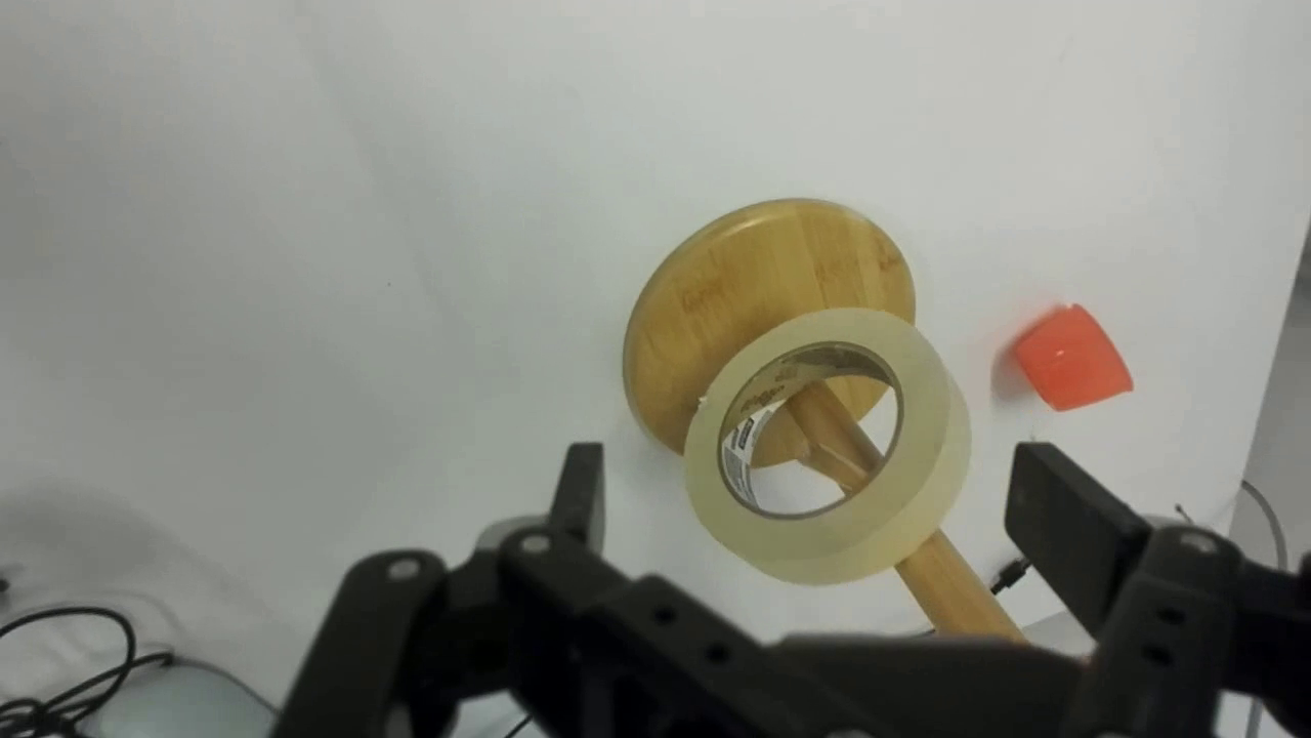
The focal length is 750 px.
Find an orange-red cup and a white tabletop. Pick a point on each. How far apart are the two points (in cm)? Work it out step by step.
Orange-red cup: at (1069, 359), depth ≈ 42.3 cm
White tabletop: at (338, 255), depth ≈ 32.8 cm
Gap across the image ≈ 37.3 cm
Depth gap = 42.3 - 32.8 = 9.5 cm
Distance = √(gap across the image² + depth gap²) = √(37.3² + 9.5²) = 38.5 cm
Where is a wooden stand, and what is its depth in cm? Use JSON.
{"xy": [777, 261], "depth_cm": 37.1}
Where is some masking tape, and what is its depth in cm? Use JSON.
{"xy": [820, 539], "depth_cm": 27.1}
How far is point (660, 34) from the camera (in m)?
0.311
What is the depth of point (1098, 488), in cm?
13.3
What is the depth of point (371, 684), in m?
0.087
